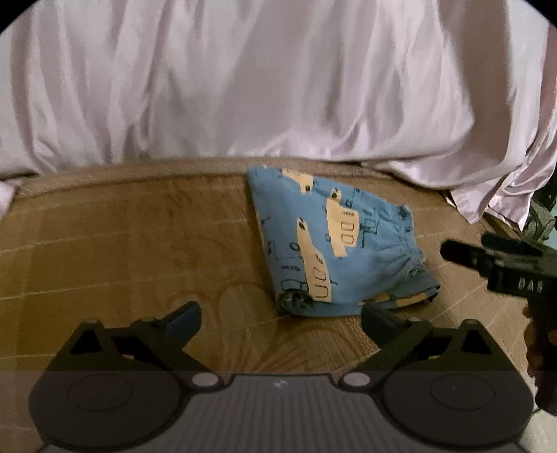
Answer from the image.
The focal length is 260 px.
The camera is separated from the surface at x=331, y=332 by 22 cm.
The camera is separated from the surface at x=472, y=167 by 41 cm.
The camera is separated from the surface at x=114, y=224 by 24 cm.
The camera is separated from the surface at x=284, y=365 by 19 cm.
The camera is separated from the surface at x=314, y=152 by 44 cm.
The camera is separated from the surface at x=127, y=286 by 19 cm.
